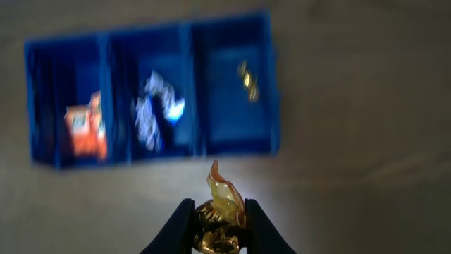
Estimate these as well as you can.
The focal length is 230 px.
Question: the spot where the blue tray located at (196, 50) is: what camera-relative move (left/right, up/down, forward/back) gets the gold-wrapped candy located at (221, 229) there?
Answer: left by 1.3 inches, then up by 5.3 inches, then forward by 8.1 inches

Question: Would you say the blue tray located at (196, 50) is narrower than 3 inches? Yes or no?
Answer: no

